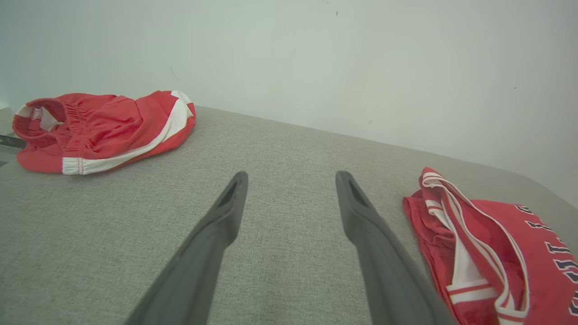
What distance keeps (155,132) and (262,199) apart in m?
0.167

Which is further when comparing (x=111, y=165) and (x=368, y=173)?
(x=368, y=173)

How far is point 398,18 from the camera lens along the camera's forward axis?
0.524m

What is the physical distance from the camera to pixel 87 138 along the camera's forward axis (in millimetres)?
232

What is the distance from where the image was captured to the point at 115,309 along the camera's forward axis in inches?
5.93

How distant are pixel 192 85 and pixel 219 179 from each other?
469mm

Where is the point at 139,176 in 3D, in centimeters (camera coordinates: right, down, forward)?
(-17.4, 0.4, 24.8)

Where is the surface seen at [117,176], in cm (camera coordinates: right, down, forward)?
(-19.5, 0.4, 24.2)

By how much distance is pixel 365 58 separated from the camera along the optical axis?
1.871 feet

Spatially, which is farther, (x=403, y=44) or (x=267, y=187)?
(x=403, y=44)

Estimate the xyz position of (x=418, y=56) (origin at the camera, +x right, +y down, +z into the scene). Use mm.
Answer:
(339, -307, 565)

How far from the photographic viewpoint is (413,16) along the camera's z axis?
520 millimetres

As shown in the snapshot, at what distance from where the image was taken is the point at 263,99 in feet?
2.063

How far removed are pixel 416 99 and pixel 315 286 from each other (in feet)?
2.069

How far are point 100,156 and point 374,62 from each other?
61.6 centimetres

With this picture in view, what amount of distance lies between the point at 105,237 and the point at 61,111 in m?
0.245

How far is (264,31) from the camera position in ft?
1.787

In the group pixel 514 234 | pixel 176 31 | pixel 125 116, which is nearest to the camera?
pixel 514 234

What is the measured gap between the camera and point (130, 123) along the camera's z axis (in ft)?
0.905

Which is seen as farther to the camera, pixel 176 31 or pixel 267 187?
pixel 176 31

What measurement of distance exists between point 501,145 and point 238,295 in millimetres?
907

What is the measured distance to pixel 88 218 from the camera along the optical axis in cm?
19.8

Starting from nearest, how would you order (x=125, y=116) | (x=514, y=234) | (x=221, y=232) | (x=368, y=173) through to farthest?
(x=221, y=232) < (x=514, y=234) < (x=125, y=116) < (x=368, y=173)
